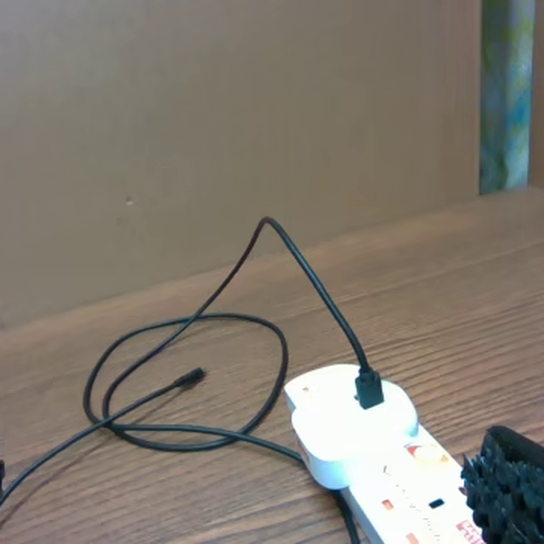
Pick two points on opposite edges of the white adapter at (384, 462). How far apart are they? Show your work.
Real size: about 6.1 cm
Endpoints: (343, 494), (425, 432)
Apparent size = sqrt((425 - 343)^2 + (494 - 432)^2) = 103 px
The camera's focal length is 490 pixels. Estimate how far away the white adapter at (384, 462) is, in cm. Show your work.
Distance = focal length * real size / apparent size = 490 * 6.1 / 103 = 29.0 cm
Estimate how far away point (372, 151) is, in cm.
62.5
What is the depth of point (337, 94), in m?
0.590
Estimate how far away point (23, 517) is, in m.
0.331
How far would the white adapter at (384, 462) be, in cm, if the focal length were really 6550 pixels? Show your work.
Distance = focal length * real size / apparent size = 6550 * 6.1 / 103 = 387.9 cm
